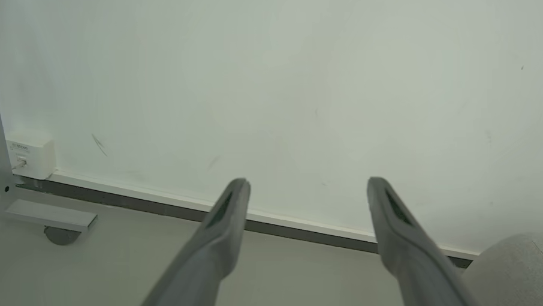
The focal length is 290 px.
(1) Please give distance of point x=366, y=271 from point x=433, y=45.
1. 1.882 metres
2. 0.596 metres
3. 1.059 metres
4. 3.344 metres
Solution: 2
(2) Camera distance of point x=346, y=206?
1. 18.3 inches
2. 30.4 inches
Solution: 2
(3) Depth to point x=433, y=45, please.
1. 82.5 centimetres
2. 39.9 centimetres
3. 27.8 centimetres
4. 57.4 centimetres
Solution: 4
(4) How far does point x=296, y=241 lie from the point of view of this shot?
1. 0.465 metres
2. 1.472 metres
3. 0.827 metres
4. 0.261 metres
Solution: 3
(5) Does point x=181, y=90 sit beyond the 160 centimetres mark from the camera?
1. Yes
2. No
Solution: 2
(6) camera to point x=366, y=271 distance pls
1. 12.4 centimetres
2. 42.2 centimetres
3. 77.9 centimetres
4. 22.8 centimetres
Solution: 3
